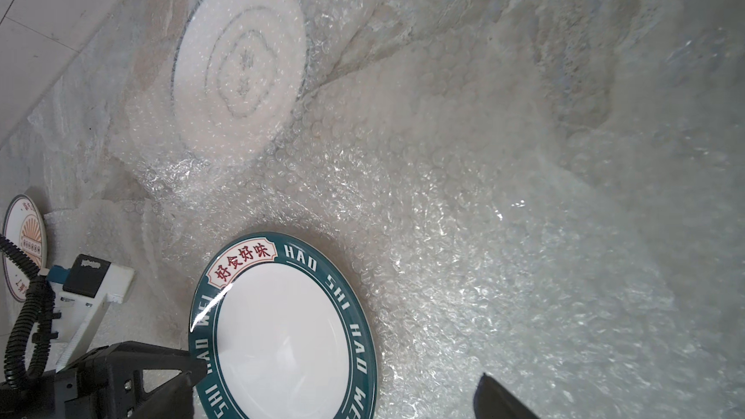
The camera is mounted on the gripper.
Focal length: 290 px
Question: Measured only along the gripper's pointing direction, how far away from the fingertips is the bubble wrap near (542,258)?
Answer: 0.09 metres.

